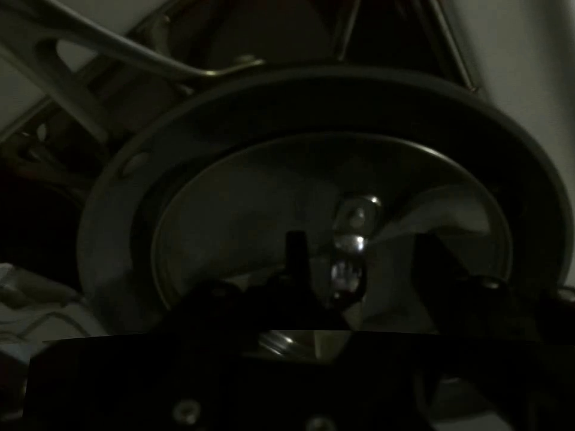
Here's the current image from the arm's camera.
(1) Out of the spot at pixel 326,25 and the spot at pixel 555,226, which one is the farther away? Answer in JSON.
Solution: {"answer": "spot at pixel 326,25"}
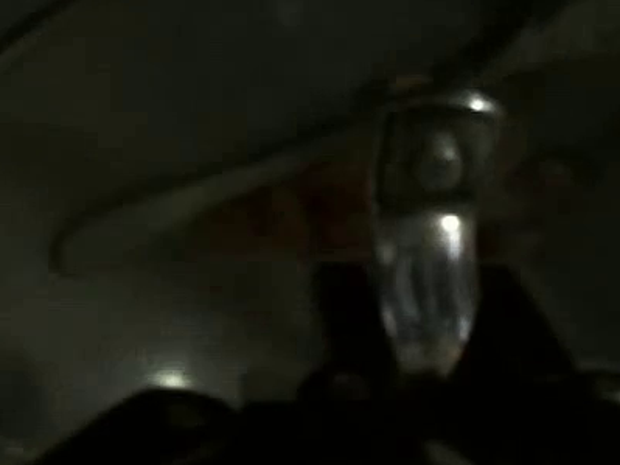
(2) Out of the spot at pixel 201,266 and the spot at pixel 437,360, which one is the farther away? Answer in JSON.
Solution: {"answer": "spot at pixel 201,266"}
